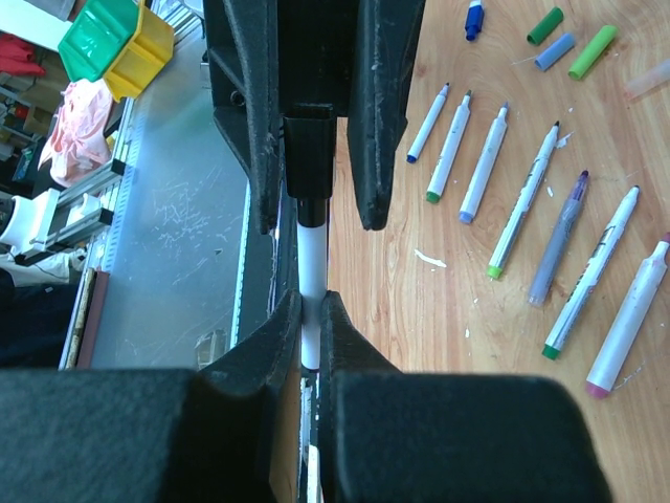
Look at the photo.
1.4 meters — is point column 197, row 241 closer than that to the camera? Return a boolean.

true

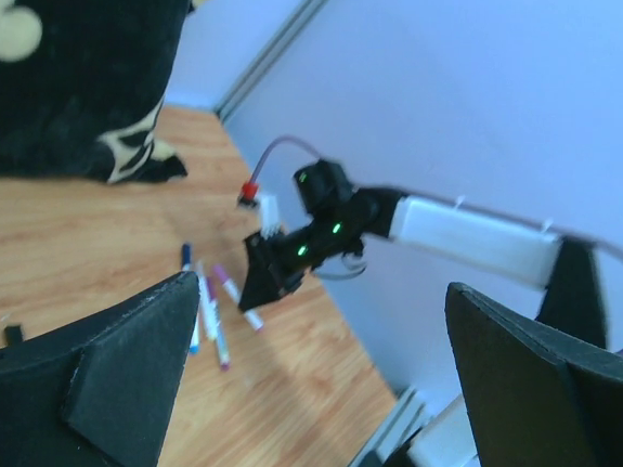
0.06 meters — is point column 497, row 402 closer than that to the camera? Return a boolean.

false

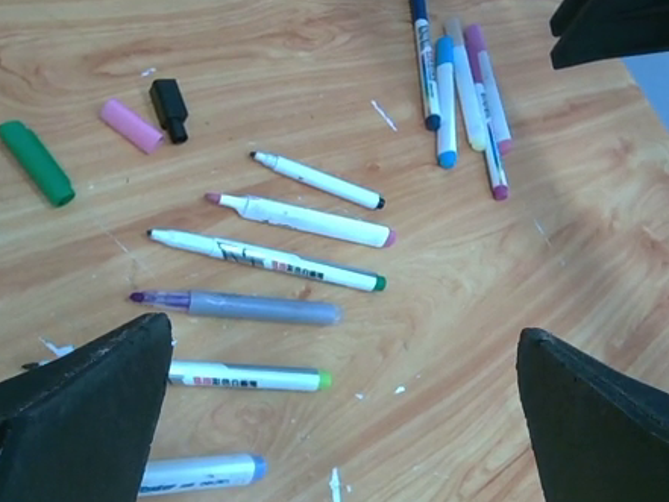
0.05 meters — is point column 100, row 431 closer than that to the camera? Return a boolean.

false

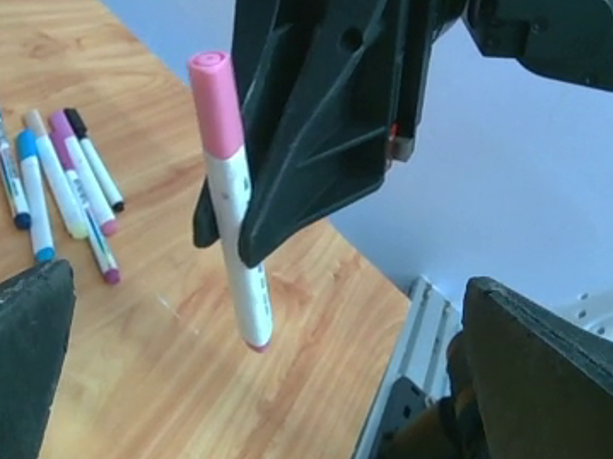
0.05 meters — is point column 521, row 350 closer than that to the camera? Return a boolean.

false

